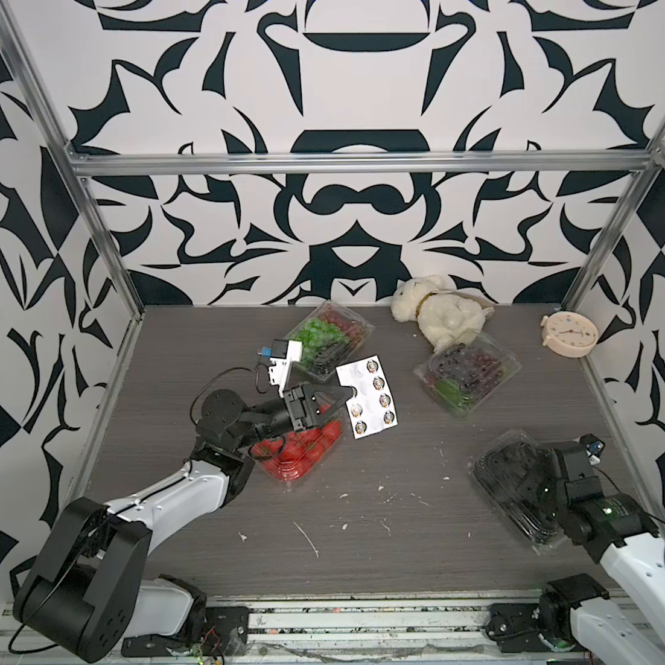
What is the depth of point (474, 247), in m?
1.136
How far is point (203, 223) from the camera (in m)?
1.073
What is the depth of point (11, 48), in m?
0.770
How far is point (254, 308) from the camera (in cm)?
124.6
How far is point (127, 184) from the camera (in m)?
1.002
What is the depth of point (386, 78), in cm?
83.2
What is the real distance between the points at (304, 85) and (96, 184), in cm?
50.1
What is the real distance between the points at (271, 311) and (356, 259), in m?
0.274
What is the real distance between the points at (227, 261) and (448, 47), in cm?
66.3
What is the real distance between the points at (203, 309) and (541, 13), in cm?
96.5
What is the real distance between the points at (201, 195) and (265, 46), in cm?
33.8
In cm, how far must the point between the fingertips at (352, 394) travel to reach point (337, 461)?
28.8
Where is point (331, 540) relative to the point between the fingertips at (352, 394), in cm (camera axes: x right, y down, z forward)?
-3.4, 28.5, 14.3
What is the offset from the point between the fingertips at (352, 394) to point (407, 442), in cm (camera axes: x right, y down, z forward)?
12.8, 12.6, 26.7
